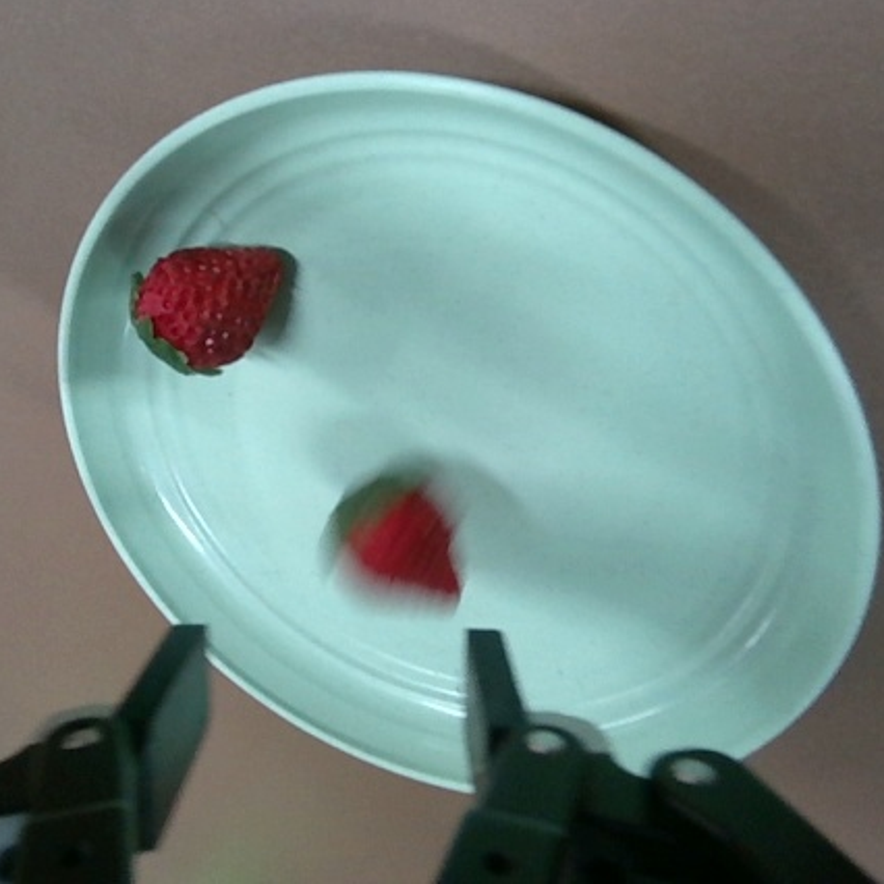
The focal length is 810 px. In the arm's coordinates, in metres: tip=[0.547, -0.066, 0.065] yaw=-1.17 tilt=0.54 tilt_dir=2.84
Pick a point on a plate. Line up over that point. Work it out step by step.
Plate: pixel (791, 364)
Spot straight below the gripper: (417, 543)
Error right in the picture ≈ 0.076 m
Error up in the picture ≈ 0.064 m
Picture right, in the arm's axes = (cos(yaw), sin(yaw)) = (cos(-1.17), sin(-1.17)) = (0.390, -0.921)
Picture up, in the arm's axes = (-sin(yaw), cos(yaw)) = (0.921, 0.390)
Move = error right × picture right + error up × picture up = 0.076 × (0.390, -0.921) + 0.064 × (0.921, 0.390) = (0.089, -0.045) m
New position = tip + move = (0.547, -0.066) + (0.089, -0.045) = (0.636, -0.111) m
Distance to move = √(0.089² + (-0.045)²) = 0.100 m
Lined up before moving (within 0.02 m)? 0.100 ≥ 0.02, so no
